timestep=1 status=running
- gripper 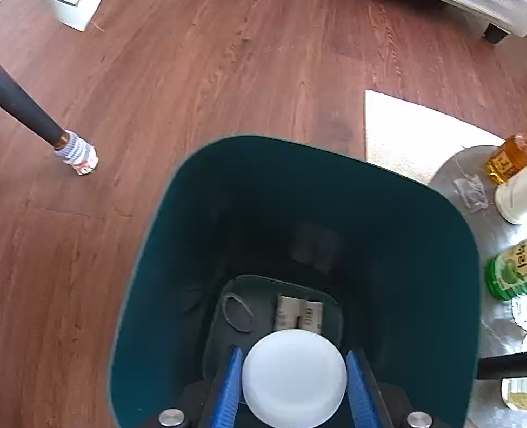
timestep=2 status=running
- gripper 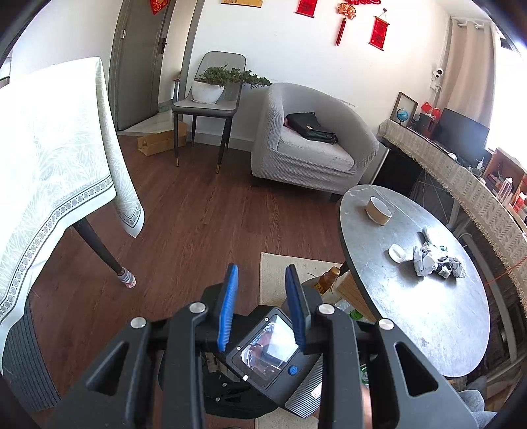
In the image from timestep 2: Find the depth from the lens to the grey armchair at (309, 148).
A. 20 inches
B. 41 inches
B
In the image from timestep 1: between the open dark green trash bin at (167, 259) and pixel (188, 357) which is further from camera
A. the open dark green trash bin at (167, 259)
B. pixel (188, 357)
B
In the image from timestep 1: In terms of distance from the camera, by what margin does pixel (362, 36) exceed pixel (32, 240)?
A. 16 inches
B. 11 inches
B
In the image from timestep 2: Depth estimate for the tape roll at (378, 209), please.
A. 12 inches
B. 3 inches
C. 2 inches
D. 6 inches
A
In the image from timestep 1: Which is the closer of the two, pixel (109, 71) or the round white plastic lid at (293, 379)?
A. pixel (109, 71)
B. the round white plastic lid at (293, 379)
B
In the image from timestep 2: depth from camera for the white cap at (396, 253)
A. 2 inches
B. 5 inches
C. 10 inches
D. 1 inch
C
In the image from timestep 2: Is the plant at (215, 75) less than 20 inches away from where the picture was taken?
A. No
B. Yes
A
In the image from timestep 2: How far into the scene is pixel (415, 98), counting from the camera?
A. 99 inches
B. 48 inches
B
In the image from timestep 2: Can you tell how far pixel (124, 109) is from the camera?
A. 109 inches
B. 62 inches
B
